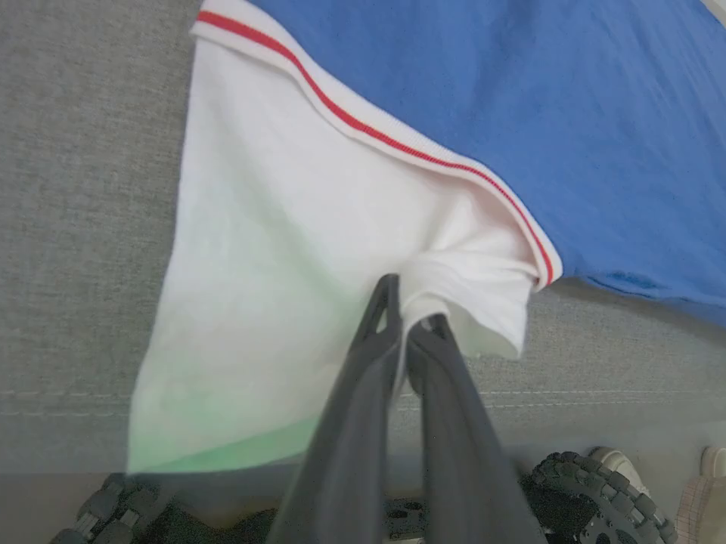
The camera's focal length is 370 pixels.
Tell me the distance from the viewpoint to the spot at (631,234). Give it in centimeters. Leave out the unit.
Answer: 21.6
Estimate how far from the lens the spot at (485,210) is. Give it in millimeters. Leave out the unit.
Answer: 163
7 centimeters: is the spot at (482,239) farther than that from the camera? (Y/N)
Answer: Y
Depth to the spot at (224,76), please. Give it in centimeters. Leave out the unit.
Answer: 12.6
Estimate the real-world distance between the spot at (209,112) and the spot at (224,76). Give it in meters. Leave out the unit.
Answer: 0.013
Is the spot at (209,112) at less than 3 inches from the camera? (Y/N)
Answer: N
